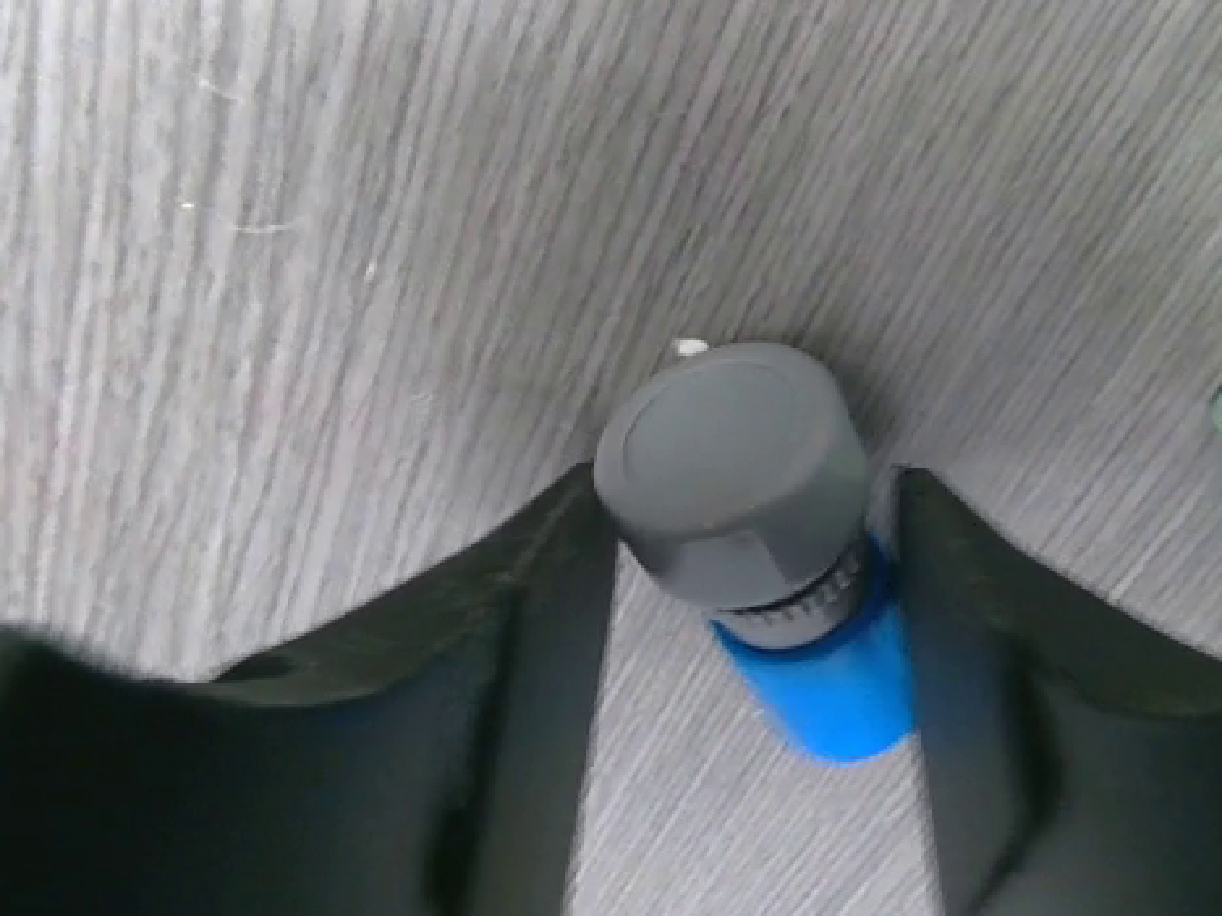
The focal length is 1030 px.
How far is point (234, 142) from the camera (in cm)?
11.4
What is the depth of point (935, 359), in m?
0.146
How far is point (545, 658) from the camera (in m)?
0.104
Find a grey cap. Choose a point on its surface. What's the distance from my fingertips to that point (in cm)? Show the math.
Where the fingertips would meet: at (748, 491), depth ≈ 14.9 cm
Grey cap: at (731, 467), depth ≈ 12.2 cm
Ahead = object depth − fingertip depth = 12.2 − 14.9 = -2.7 cm
Right of the fingertips ≈ -0.2 cm
Down from the fingertips ≈ -0.6 cm
Distance = √(ahead² + right² + down²) = √((-2.7)² + (-0.2)² + (-0.6)²) = 2.8 cm
